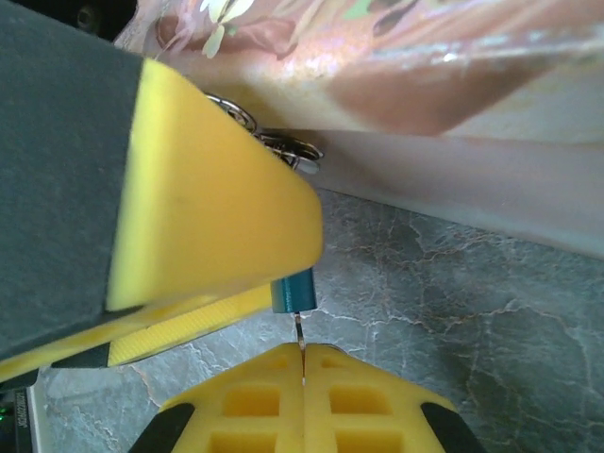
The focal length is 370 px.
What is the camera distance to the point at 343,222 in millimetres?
151

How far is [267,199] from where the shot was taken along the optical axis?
6.6 cm

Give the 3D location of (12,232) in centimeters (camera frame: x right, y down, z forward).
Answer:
(-3.1, 0.1, 3.9)

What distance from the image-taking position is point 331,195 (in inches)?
6.31

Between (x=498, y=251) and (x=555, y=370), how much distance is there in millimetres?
33

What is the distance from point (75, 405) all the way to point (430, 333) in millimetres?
282

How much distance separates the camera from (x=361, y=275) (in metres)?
0.14

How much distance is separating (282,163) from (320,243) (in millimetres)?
20

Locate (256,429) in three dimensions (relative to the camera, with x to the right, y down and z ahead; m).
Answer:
(-0.008, 0.033, 0.059)

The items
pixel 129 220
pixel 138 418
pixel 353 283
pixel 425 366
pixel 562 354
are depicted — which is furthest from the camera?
pixel 138 418

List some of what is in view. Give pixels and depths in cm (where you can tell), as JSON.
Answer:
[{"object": "thin metal key", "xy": [300, 335]}, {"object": "small teal padlock", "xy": [295, 290], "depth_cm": 9.3}]

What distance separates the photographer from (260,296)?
0.11 meters

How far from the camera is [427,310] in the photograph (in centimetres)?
11.7

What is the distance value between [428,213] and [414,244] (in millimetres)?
12

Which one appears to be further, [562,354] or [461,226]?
[461,226]

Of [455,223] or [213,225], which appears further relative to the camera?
[455,223]

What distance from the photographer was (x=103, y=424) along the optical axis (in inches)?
9.20

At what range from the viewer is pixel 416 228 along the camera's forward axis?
128mm
